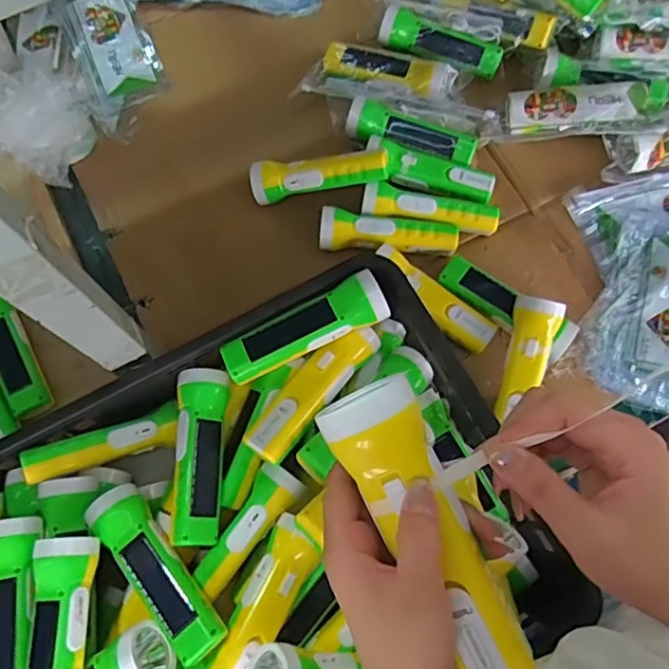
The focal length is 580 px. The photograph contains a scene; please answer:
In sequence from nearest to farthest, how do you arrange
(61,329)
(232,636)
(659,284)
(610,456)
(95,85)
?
(610,456)
(61,329)
(232,636)
(659,284)
(95,85)

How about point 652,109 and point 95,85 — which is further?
point 95,85

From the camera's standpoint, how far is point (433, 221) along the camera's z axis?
27.78 inches

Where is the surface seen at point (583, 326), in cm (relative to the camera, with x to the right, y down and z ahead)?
(30.2, -0.9, 70.3)

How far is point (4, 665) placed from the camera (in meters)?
0.494

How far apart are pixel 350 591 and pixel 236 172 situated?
61.1cm

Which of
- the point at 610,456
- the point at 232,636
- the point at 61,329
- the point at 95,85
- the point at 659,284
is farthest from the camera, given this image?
the point at 95,85

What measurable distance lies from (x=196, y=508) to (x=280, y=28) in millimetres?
671

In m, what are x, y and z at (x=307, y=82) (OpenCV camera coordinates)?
(-0.036, -0.342, 0.792)

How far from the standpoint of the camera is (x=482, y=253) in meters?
0.740

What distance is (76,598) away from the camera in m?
0.499

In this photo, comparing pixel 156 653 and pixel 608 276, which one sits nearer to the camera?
pixel 156 653

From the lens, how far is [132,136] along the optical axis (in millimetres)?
788

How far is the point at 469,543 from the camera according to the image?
29.7cm

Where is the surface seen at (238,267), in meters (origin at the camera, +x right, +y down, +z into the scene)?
(-0.122, -0.086, 0.746)

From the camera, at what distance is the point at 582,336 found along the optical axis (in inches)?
27.59

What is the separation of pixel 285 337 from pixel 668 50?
64.6 cm

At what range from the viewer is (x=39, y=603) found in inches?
19.72

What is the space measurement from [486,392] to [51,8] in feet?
2.719

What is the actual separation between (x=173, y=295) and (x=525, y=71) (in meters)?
0.565

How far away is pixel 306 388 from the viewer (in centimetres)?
57.8

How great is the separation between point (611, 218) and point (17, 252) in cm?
67.9

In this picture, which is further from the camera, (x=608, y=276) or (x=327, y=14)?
(x=327, y=14)
